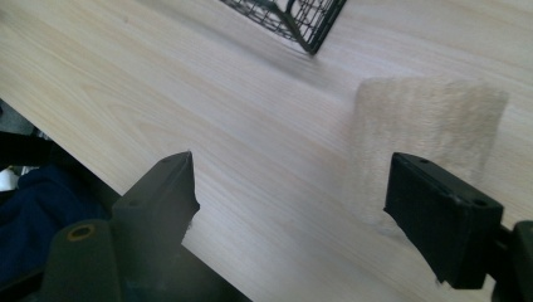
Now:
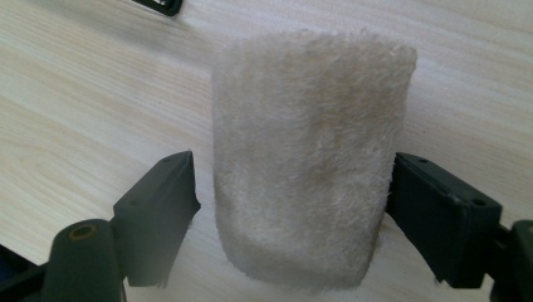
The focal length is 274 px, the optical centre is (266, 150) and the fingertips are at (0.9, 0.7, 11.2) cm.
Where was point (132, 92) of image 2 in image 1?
[269, 104]
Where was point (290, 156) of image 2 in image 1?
[423, 148]
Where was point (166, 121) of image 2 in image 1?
[292, 127]
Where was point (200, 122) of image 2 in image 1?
[319, 131]
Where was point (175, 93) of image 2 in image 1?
[302, 108]
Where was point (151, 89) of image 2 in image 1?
[284, 104]
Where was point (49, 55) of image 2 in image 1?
[210, 72]
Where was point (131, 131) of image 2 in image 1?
[262, 132]
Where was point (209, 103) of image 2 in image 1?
[329, 118]
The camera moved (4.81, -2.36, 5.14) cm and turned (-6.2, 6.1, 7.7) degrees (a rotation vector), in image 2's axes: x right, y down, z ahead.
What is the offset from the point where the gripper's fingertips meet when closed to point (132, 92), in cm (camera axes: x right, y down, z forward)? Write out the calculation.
Same point in image 1: (269, 104)
Lens distortion: small
With the camera's turn undone = (269, 104) rotated by (6.2, -6.1, -7.7) degrees = (231, 75)
Parallax in x = 231 - 132 = 99 px
Pixels from centre = 231 - 266 = -35 px
Depth = (focal length * move right - pixels from centre * move ahead) / parallax = (274 * 4.81 - (-35) * 5.14) / 99 = (1317.94 - (-179.9)) / 99 = 1497.84 / 99 = 15.1 cm
Right of the camera = (x - centre x) * depth / focal length = (132 - 266) * 15.1 / 274 = -7.4 cm
Down from the camera = (y - centre y) * depth / focal length = (92 - 150) * 15.1 / 274 = -3.2 cm
Offset = (right, down, depth) - fingertips = (-7.4, -3.2, 15.1) - (0.9, 0.7, 11.2) = (-8.3, -3.9, 3.9) cm
Between the fingers? no
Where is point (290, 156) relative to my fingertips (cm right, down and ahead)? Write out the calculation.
Same point in image 1: (423, 148)
Lens distortion: small
With the camera's turn undone = (423, 148) rotated by (6.2, -6.1, -7.7) degrees = (384, 101)
Parallax in x = 384 - 290 = 94 px
Pixels from centre = 384 - 266 = 118 px
Depth = (focal length * move right - pixels from centre * move ahead) / parallax = (274 * 4.81 - 118 * 5.14) / 94 = (1317.94 - 606.52) / 94 = 711.42 / 94 = 7.6 cm
Right of the camera = (x - centre x) * depth / focal length = (290 - 266) * 7.6 / 274 = 0.7 cm
Down from the camera = (y - centre y) * depth / focal length = (156 - 150) * 7.6 / 274 = 0.2 cm
Offset = (right, down, depth) - fingertips = (0.7, 0.2, 7.6) - (0.9, 0.7, 11.2) = (-0.2, -0.5, -3.6) cm
Between the fingers? maybe
